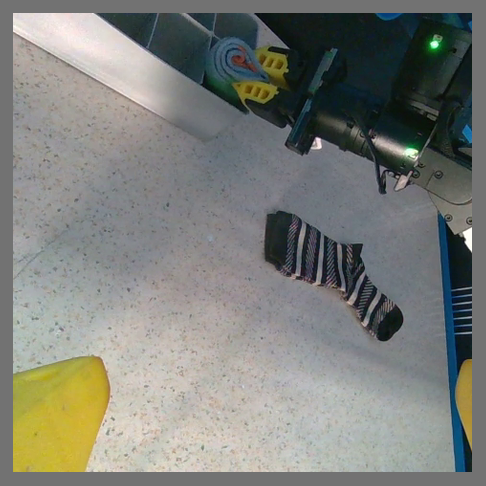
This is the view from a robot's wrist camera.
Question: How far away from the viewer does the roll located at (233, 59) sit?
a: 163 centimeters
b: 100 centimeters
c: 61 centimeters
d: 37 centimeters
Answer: d

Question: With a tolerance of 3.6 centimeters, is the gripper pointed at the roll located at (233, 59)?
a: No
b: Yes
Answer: a

